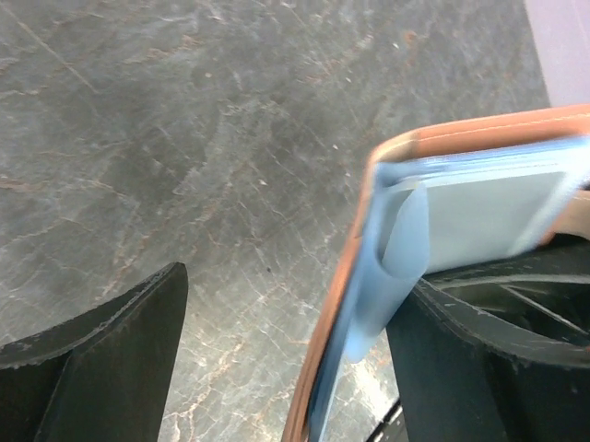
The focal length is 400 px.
Input: Checking: how far is the point at column 228, row 210 from my camera right now? Answer in a sentence.
Output: The depth of the point at column 228, row 210 is 25.1 centimetres.
Input: Is it the point at column 584, row 320 or the point at column 202, row 127 that's farther from the camera? Answer in a sentence.
Output: From the camera's viewpoint, the farther of the point at column 584, row 320 and the point at column 202, row 127 is the point at column 202, row 127.
Input: How far off is the point at column 485, row 389 from whoever took this picture? Answer in a sentence.
Output: In this image, the depth of the point at column 485, row 389 is roughly 7.0 centimetres.
Input: What depth does the camera see the point at column 193, row 54 at? Answer in a sentence.
Output: The distance between the lens and the point at column 193, row 54 is 23.9 centimetres.
Input: distance from camera to the point at column 0, row 314? Answer in a sentence.
Output: The distance from the camera to the point at column 0, row 314 is 18.0 centimetres.
